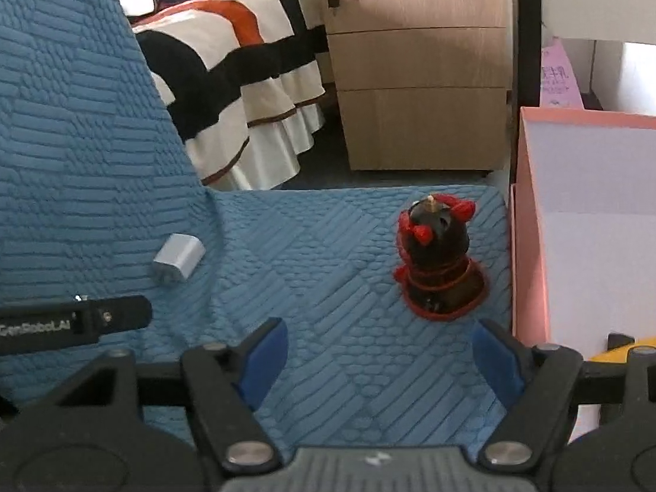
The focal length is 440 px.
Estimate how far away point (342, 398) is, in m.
0.311
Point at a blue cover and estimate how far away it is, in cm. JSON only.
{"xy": [45, 171], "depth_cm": 31.4}
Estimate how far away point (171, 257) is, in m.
0.425
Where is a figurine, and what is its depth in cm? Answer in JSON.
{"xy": [437, 275], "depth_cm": 34.4}
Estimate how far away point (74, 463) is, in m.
0.045
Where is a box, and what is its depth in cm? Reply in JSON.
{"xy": [641, 222], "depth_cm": 40.6}
